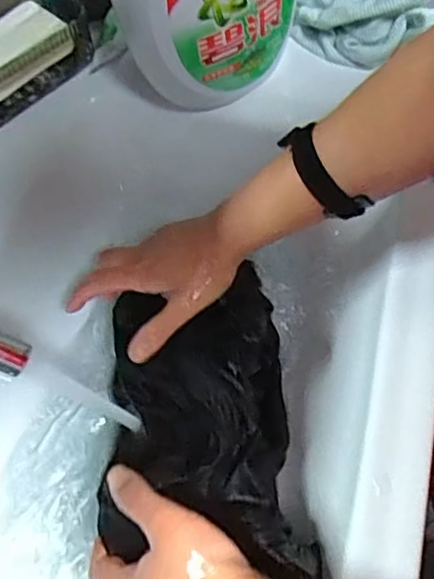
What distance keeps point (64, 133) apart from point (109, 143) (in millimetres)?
43

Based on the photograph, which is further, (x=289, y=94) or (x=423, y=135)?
(x=289, y=94)

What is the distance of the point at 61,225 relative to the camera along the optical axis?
2.021ft

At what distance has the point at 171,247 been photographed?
492 millimetres

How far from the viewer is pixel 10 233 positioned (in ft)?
1.943

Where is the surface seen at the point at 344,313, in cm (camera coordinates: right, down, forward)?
(12.4, 2.1, 56.4)

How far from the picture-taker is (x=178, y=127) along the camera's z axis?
0.617 meters

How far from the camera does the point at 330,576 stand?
451mm

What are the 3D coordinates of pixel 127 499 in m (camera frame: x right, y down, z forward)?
(-0.054, 0.132, 0.408)

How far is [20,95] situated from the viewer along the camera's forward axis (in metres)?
0.593

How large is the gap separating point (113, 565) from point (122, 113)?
40.9 centimetres

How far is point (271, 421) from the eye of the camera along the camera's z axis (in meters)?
0.532

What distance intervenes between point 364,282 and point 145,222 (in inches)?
9.65

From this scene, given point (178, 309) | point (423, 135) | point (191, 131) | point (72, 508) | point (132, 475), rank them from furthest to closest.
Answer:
point (191, 131)
point (72, 508)
point (178, 309)
point (132, 475)
point (423, 135)

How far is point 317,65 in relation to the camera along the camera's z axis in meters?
0.619

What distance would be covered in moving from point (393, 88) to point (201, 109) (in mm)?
274

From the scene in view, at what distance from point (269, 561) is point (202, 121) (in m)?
0.407

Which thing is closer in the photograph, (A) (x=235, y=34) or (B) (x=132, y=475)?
(B) (x=132, y=475)

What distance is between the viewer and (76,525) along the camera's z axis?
1.801ft

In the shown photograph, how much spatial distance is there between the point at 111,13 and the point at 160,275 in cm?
29.6

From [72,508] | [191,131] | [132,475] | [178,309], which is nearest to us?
[132,475]

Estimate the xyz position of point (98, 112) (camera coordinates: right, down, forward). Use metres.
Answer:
(-0.117, -0.181, 0.615)

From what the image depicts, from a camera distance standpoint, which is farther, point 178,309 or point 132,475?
point 178,309
